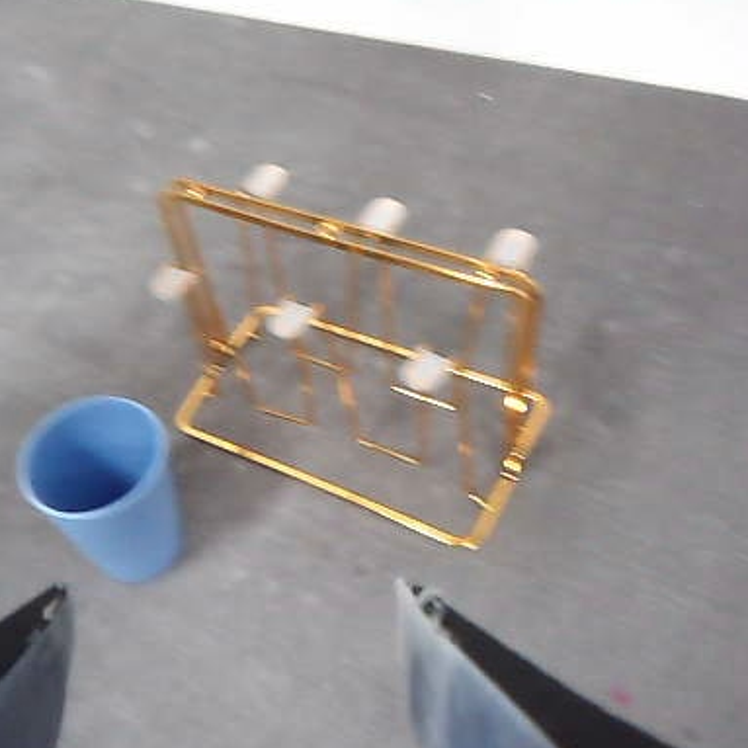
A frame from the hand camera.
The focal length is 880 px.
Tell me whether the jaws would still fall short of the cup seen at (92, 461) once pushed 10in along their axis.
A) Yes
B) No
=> A) Yes
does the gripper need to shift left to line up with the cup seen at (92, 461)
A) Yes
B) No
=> A) Yes
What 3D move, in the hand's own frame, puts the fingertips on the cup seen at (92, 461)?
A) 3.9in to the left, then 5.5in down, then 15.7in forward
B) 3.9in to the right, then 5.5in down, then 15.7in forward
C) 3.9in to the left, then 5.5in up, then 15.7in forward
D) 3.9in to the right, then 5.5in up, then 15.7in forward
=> A) 3.9in to the left, then 5.5in down, then 15.7in forward
